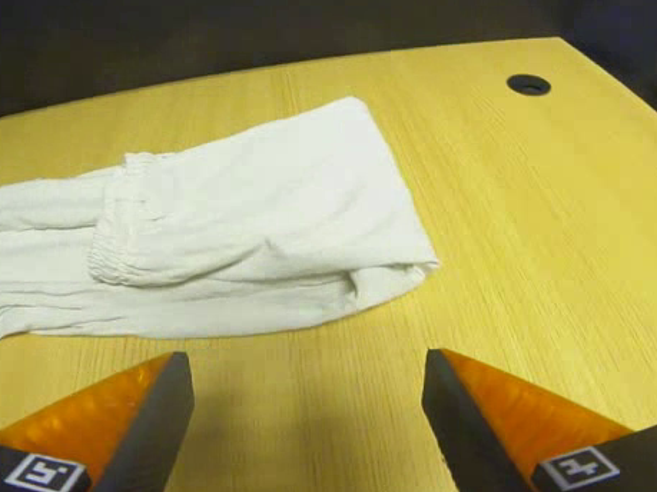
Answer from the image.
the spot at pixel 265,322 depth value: 0.321 m
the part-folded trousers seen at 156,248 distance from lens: 0.344 m
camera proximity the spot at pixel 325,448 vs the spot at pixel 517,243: The spot at pixel 325,448
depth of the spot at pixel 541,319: 0.305 m
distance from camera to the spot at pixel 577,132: 0.436 m
